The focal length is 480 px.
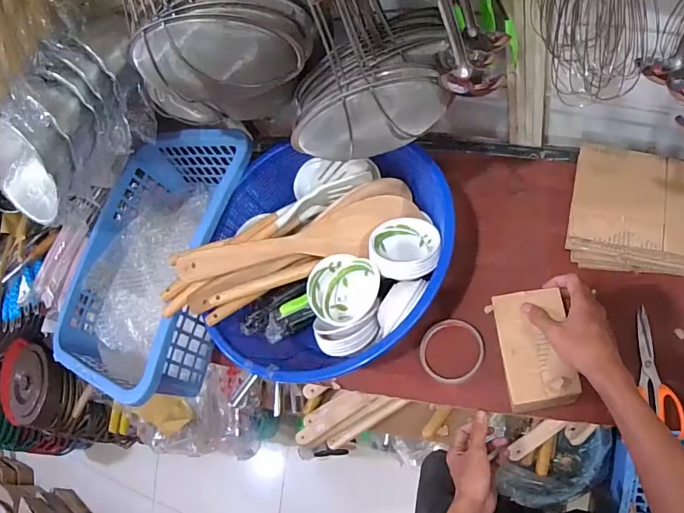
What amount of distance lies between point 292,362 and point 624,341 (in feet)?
1.466

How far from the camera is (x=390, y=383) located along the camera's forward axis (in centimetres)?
63.5

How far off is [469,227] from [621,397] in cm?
35.0

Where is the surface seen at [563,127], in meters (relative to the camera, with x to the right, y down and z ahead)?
(0.334, -0.215, 0.682)

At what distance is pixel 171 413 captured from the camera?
1077mm

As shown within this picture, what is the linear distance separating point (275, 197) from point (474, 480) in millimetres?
478

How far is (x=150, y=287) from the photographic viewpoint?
2.524 feet

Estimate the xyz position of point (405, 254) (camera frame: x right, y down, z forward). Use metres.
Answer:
(0.081, -0.002, 0.610)

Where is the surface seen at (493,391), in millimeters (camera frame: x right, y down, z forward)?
(193, 175, 580)

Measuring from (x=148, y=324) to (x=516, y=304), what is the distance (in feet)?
1.861

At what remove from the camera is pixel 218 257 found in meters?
0.576

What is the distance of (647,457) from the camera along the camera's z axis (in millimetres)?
354

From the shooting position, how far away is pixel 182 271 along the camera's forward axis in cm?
55.8

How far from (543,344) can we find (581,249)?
171 mm

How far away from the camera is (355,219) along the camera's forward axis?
2.061 ft

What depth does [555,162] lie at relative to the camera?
67.7 centimetres

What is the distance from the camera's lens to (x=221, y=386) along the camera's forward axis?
1112 mm
